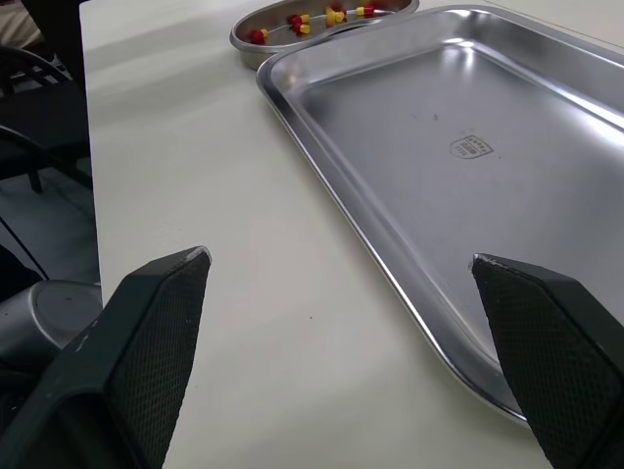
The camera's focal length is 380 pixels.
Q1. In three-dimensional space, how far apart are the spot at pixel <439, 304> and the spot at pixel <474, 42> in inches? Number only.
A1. 10.2

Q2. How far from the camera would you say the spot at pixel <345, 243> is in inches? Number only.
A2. 7.8

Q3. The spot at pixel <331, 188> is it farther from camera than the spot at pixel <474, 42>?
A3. No

